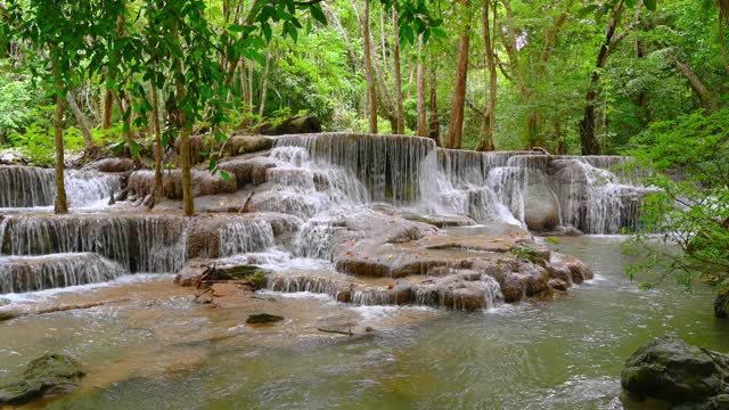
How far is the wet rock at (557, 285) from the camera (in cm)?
788.5
